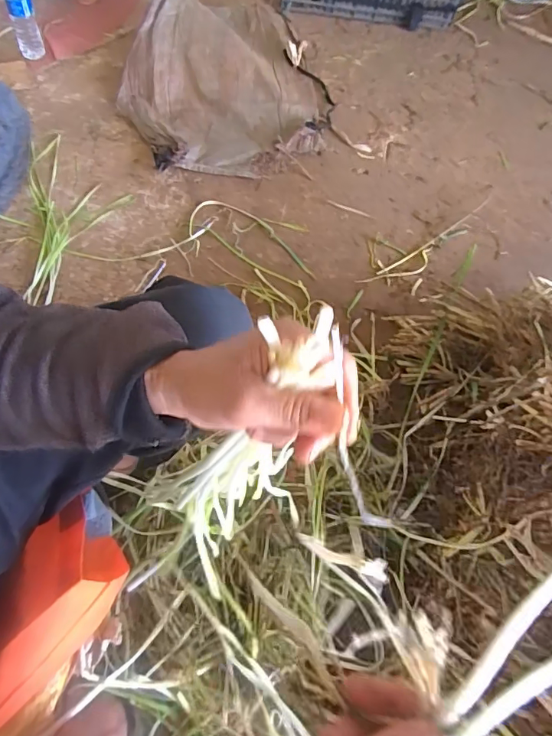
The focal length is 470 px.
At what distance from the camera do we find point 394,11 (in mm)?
1327

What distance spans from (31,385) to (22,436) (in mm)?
57

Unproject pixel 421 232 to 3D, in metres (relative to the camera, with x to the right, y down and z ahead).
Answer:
(0.303, -0.300, 1.028)

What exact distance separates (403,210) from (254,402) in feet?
3.023

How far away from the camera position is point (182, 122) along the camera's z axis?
3.608 ft

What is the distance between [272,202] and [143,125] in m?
0.379

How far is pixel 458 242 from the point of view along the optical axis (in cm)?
103.1

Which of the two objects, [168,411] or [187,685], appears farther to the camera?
[187,685]

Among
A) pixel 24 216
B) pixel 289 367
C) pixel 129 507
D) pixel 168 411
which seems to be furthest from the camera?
pixel 24 216

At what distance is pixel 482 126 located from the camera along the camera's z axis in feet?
3.935

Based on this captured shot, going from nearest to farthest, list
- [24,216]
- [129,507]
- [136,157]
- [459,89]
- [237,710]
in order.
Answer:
[237,710]
[129,507]
[24,216]
[136,157]
[459,89]

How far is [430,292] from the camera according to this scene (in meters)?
0.956

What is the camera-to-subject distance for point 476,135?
118.7 cm

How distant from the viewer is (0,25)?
1170 millimetres

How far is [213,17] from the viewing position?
1.153 m

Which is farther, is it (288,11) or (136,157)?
(288,11)

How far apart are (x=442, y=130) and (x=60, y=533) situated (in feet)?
4.004

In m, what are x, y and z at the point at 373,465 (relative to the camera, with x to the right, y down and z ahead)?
(0.138, 0.138, 0.767)

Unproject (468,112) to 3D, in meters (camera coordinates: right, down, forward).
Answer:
(0.489, -0.669, 1.213)

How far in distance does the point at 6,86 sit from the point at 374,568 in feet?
4.427

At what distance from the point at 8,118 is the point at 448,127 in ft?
3.618

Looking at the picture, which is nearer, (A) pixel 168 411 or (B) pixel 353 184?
(A) pixel 168 411

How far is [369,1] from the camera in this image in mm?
1287
